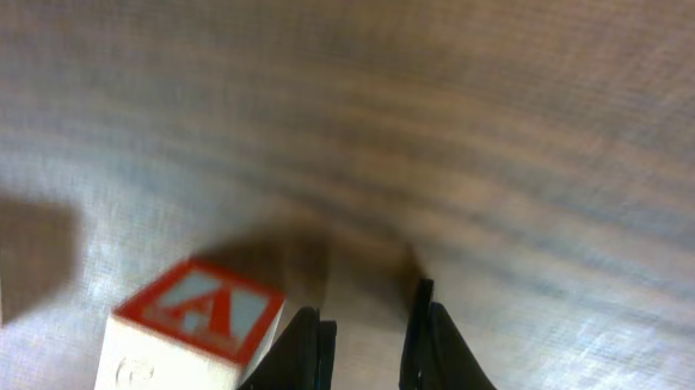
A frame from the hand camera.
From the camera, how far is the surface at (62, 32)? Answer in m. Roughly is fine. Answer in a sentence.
The range from the camera to the surface at (62, 32) is 0.10 m.
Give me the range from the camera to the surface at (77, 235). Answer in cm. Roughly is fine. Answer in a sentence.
The camera sees the surface at (77, 235) at a depth of 11 cm.
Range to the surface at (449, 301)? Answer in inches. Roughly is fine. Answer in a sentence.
In this image, the depth of the surface at (449, 301) is roughly 4 in.
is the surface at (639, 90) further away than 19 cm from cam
no
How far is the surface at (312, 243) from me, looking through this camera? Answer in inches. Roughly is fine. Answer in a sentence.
In this image, the depth of the surface at (312, 243) is roughly 4 in.
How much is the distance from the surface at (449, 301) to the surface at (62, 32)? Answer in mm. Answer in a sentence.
The vector from the surface at (449, 301) to the surface at (62, 32) has a length of 118 mm.
